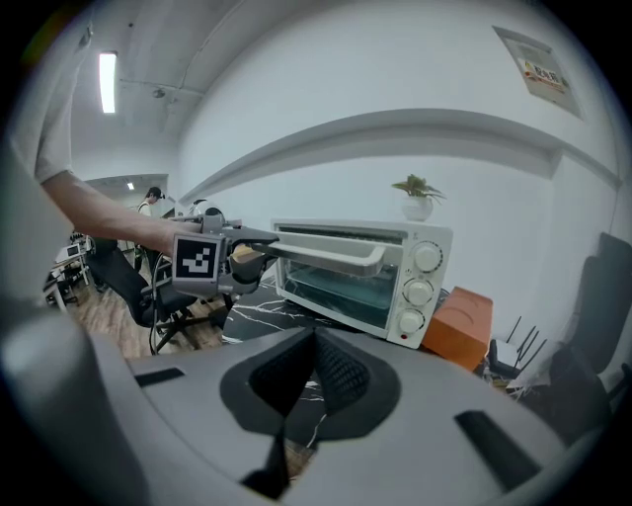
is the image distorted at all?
yes, strong fisheye distortion with dark corners

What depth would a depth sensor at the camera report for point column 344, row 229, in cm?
29.0 centimeters.

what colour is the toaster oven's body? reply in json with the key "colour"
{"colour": "white"}

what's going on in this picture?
a wide-angle view from a gripper shows a person's arm with another handheld gripper next to a countertop oven in an office-like room.

